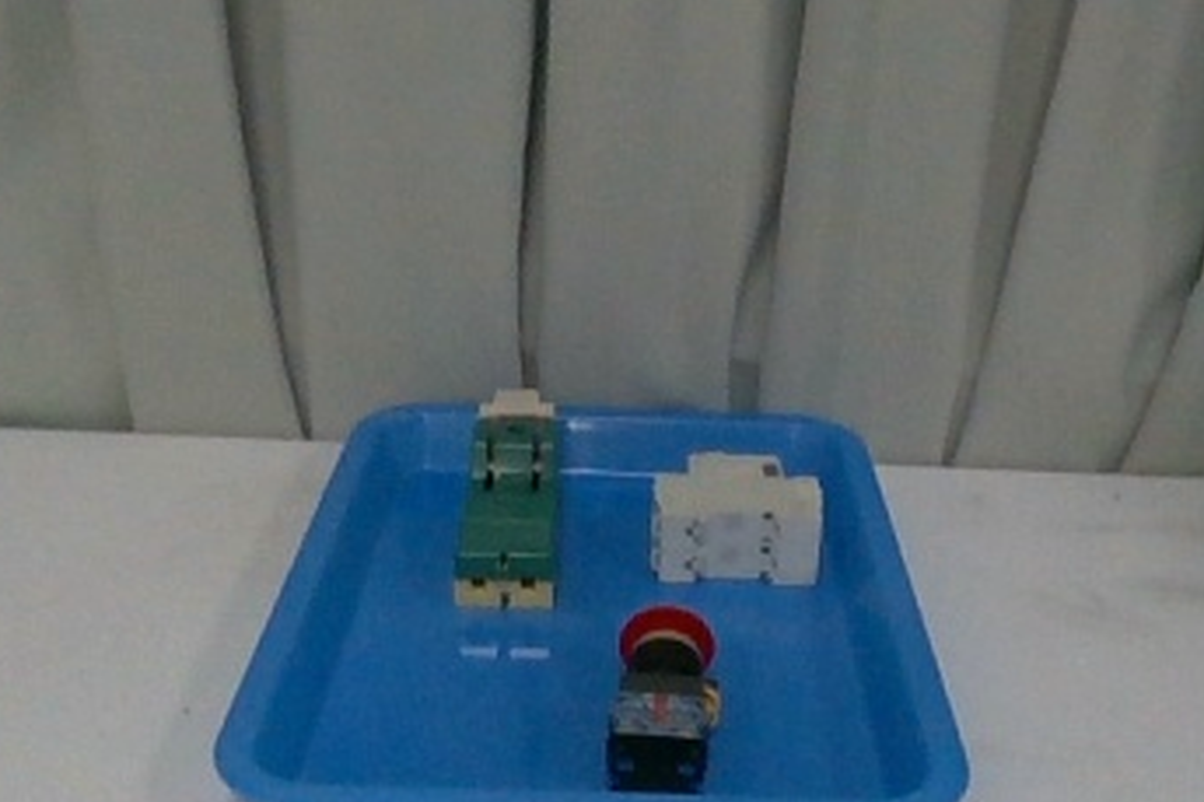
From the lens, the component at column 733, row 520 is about 0.625 metres away.
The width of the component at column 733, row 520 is 0.074 metres.
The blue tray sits 0.550 metres from the camera.
